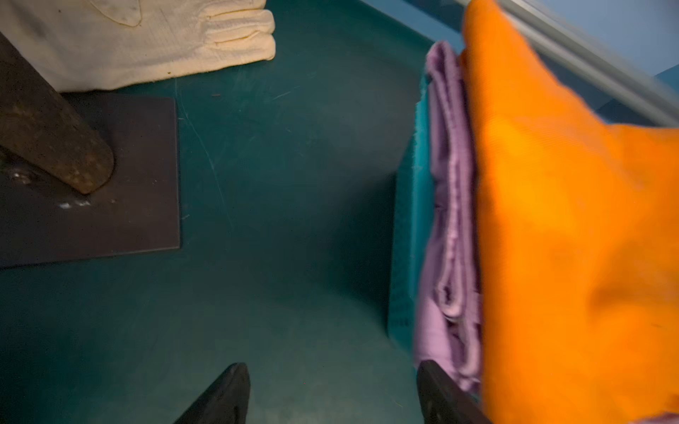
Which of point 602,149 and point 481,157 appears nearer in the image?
point 481,157

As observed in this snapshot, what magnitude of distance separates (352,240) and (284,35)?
9.99 inches

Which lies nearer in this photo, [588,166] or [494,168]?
[494,168]

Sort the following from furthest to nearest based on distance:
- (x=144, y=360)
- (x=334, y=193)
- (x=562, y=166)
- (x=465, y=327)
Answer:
(x=334, y=193)
(x=144, y=360)
(x=562, y=166)
(x=465, y=327)

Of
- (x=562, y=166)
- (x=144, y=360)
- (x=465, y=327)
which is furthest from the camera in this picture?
(x=144, y=360)

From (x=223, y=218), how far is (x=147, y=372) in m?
0.118

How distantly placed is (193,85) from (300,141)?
0.389 feet

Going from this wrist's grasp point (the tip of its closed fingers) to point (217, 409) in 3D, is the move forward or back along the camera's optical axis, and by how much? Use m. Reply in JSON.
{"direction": "back", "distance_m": 0.026}

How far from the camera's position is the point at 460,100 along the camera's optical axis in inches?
5.73

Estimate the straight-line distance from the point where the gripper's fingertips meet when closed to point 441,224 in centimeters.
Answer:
8.3

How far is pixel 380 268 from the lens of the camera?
23.8cm

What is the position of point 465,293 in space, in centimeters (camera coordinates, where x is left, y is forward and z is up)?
(-6.1, 11.3, -3.4)

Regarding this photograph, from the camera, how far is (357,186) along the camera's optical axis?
0.846 ft

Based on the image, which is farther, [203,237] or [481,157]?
[203,237]

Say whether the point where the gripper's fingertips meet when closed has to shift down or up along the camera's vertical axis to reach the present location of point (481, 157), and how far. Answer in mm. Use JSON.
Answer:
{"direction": "up", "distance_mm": 81}

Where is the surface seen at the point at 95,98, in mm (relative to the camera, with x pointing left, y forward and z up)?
(217, 213, 100)

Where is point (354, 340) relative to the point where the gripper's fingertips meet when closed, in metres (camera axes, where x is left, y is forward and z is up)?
(-0.016, 0.117, -0.053)

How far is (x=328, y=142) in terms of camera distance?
0.265 metres

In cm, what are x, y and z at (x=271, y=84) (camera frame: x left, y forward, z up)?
(7.4, 26.7, 13.9)

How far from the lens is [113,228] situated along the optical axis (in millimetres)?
189

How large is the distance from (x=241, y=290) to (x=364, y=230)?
12.6 cm

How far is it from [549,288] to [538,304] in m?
0.012

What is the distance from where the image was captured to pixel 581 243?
0.130 metres

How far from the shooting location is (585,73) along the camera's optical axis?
38.0 cm

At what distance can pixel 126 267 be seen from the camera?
18.5cm

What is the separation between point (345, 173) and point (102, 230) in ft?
0.703

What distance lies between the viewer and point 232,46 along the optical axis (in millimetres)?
264
